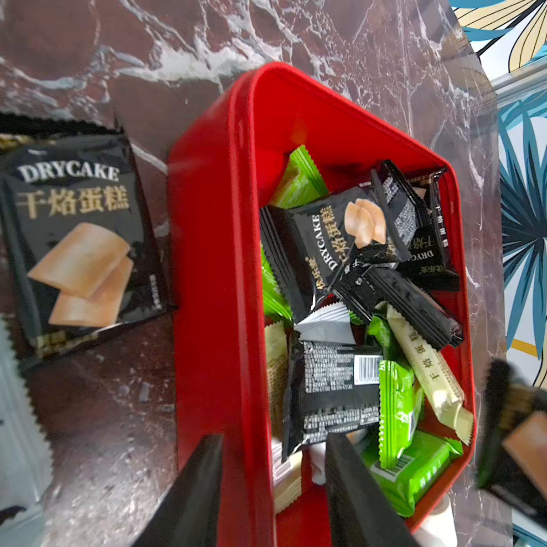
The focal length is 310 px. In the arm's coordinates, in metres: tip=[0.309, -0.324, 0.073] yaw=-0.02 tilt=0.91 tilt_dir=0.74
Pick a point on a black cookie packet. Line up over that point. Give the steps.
Black cookie packet: at (332, 388)
Where the gripper would land: (272, 445)
Offset right in the image ≈ 0.063 m
Offset up in the image ≈ 0.002 m
Image right, in the arm's axes = (cos(yaw), sin(yaw)) = (cos(-0.02), sin(-0.02)) = (1.000, -0.020)
Image up, in the arm's axes = (-sin(yaw), cos(yaw)) = (0.020, 1.000)
Move = offset right × image right + offset up × image up = 0.063 × (1.000, -0.020) + 0.002 × (0.020, 1.000) = (0.063, 0.001) m
New position = tip + move = (0.309, -0.324) + (0.063, 0.001) = (0.372, -0.323) m
Length of the move = √(0.063² + 0.001²) = 0.063 m
Lined up to begin with (within 0.02 m)? 0.063 ≥ 0.02, so no
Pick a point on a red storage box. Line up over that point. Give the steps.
Red storage box: at (278, 110)
Where the gripper would land: (272, 445)
Offset right in the image ≈ 0.019 m
Offset up in the image ≈ 0.118 m
Image right, in the arm's axes = (cos(yaw), sin(yaw)) = (cos(-0.02), sin(-0.02)) = (1.000, -0.020)
Image up, in the arm's axes = (-sin(yaw), cos(yaw)) = (0.020, 1.000)
Move = offset right × image right + offset up × image up = 0.019 × (1.000, -0.020) + 0.118 × (0.020, 1.000) = (0.021, 0.118) m
New position = tip + move = (0.309, -0.324) + (0.021, 0.118) = (0.330, -0.206) m
Length of the move = √(0.021² + 0.118²) = 0.120 m
Lined up to begin with (within 0.02 m)? 0.120 ≥ 0.02, so no
